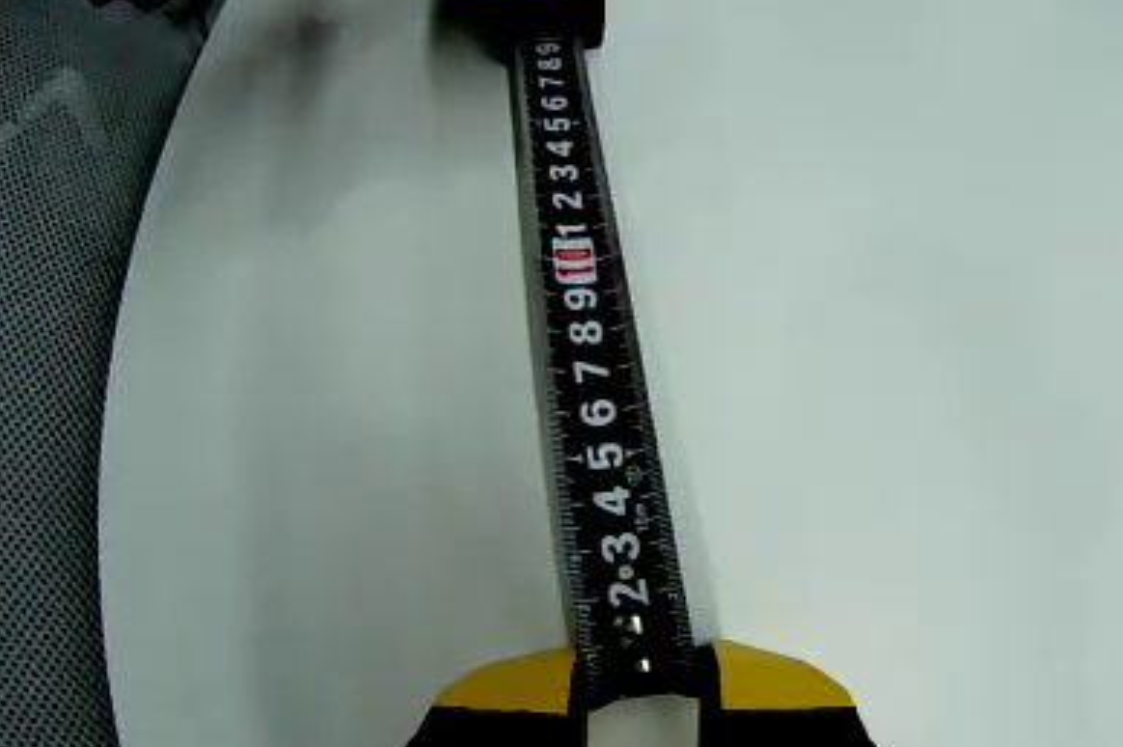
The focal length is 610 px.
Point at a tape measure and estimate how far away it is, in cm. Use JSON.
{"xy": [629, 621], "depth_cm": 10.8}
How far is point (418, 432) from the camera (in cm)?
14.9
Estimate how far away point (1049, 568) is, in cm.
12.4
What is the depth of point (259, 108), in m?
0.209
